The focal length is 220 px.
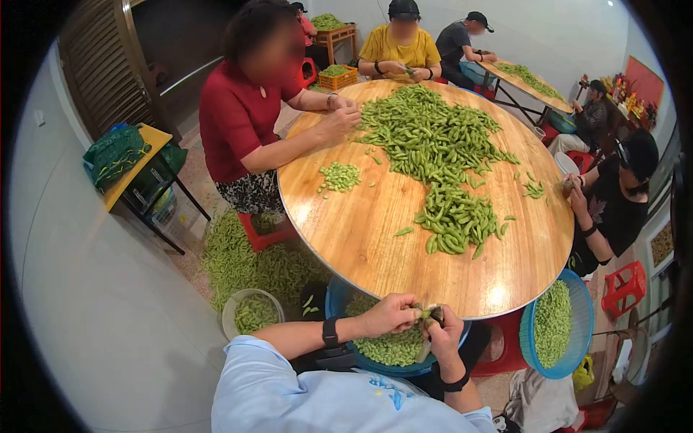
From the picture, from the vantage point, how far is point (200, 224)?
1450 millimetres

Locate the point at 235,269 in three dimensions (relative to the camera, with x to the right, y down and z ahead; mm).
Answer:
(-706, 373, 1204)

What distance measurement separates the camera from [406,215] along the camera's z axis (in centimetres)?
54.0

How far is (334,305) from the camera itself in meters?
0.56

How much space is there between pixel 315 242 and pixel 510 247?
0.50m

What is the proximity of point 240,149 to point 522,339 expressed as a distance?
1.11m

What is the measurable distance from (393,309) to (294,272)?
0.87 meters

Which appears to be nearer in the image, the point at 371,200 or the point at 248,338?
the point at 248,338

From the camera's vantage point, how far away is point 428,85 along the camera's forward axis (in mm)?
1030

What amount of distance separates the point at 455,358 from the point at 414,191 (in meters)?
0.43

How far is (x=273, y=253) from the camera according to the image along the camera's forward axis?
3.946ft

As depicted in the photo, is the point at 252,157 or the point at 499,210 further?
the point at 252,157

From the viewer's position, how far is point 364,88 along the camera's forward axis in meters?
0.96

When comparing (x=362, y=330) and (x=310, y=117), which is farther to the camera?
(x=310, y=117)

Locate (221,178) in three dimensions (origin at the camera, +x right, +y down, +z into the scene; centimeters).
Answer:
(-53.5, -12.8, 80.3)

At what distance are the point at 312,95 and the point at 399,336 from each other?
0.92 m

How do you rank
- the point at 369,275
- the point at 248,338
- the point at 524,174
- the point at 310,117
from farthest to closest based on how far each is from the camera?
the point at 310,117 → the point at 524,174 → the point at 369,275 → the point at 248,338

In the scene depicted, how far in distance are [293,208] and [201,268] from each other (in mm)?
1200

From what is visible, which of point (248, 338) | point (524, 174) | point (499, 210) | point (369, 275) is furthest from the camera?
point (524, 174)

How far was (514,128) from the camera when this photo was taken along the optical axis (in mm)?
774

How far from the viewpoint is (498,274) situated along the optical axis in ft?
1.40

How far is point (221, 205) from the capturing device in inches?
61.74

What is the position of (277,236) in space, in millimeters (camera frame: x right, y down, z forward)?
(-445, 169, 1305)
